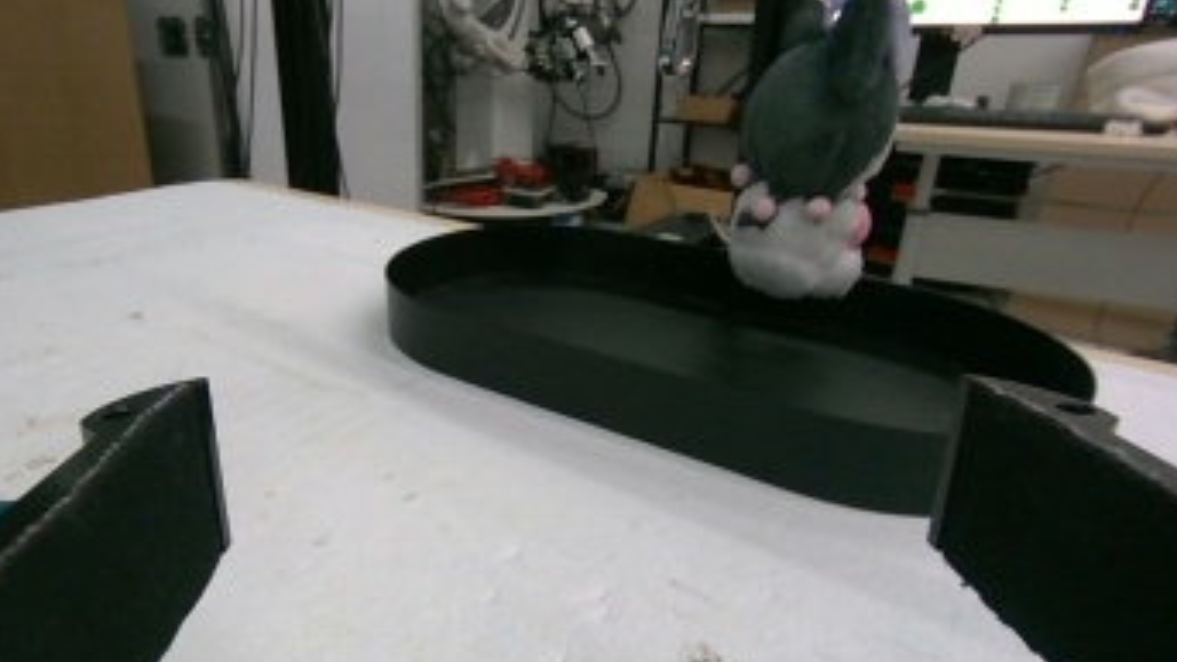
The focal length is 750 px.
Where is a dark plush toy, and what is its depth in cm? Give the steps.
Position in the image: (821, 97)
Edges: (745, 110), (889, 143)
Size in pixels = sqrt((889 - 745)^2 + (143 - 110)^2) = 148 px
Real size: about 5.6 cm
Depth = focal length * real size / size in pixels = 750 * 5.6 / 148 = 28.4 cm
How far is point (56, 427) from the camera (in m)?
0.274
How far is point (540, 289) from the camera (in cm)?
41.9
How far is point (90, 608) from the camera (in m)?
0.064
